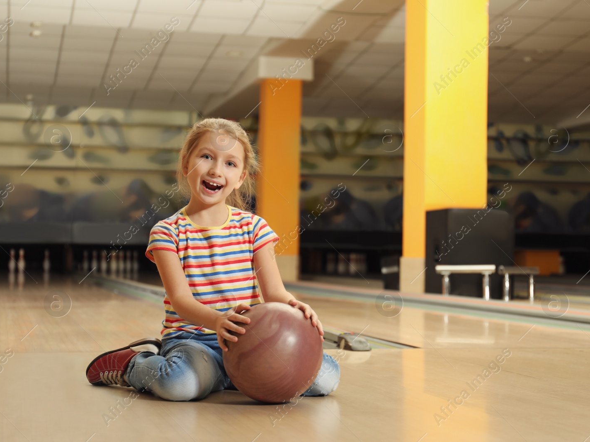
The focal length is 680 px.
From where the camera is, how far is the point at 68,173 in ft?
35.4

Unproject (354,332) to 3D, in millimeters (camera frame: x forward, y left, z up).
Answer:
(3109, -271, -507)

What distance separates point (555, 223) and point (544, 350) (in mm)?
10166

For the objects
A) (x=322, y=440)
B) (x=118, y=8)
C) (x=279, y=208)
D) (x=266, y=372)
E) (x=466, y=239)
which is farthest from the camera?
(x=279, y=208)

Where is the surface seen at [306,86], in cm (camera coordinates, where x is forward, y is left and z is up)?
(958, -16, 189)

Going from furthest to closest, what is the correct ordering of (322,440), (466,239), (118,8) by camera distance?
(118,8) > (466,239) > (322,440)

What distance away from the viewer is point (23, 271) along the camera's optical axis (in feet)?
35.3

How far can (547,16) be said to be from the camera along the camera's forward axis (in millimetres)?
6651

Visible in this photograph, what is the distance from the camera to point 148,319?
3.68 m

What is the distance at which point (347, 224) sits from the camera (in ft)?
38.0

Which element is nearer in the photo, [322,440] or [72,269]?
[322,440]

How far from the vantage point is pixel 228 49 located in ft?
25.9

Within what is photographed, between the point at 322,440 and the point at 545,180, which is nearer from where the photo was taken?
the point at 322,440

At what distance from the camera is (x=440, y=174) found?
545 centimetres

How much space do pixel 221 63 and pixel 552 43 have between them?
3.89 metres

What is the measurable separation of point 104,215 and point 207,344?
31.5 ft

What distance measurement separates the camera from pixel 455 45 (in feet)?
18.0

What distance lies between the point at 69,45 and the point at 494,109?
645cm

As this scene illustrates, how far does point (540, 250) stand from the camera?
1170cm

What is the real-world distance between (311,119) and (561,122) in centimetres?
431

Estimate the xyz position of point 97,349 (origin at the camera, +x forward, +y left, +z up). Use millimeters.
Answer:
(2491, 718, -467)

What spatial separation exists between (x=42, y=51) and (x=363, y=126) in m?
5.48

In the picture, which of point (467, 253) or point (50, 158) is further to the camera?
point (50, 158)
